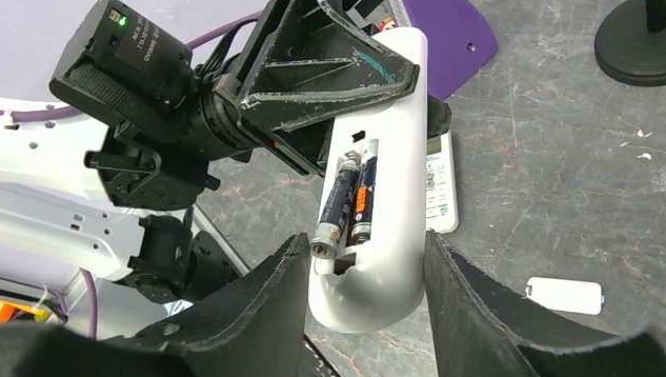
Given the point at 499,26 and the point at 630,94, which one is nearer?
the point at 630,94

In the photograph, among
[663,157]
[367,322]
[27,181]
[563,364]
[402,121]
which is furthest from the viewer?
[663,157]

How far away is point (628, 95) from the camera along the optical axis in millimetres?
430

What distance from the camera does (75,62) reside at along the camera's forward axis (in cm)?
25.7

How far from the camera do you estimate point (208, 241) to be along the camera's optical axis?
68.1 centimetres

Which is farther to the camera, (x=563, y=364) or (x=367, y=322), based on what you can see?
(x=367, y=322)

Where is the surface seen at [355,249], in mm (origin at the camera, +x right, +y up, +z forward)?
(8, -21, 155)

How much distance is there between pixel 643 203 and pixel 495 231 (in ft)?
0.44

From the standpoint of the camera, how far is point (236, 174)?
2.382ft

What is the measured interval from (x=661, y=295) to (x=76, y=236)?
52.9 cm

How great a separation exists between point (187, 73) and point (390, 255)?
0.20 metres

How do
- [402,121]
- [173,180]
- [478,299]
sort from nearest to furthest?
1. [478,299]
2. [402,121]
3. [173,180]

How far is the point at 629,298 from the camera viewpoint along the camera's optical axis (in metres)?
0.36

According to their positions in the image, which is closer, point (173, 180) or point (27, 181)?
point (173, 180)

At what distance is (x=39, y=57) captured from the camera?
664mm

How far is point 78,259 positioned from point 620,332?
0.51 metres

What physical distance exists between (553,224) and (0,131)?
452mm

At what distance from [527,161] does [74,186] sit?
0.41 metres

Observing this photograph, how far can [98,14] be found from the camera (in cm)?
26.1

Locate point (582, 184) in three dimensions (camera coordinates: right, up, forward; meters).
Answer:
(0.241, 0.003, 0.418)

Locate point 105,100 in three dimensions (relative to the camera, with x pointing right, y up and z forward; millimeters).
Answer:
(-128, 50, 269)

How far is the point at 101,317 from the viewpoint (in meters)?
0.75

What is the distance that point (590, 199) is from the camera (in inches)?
16.08
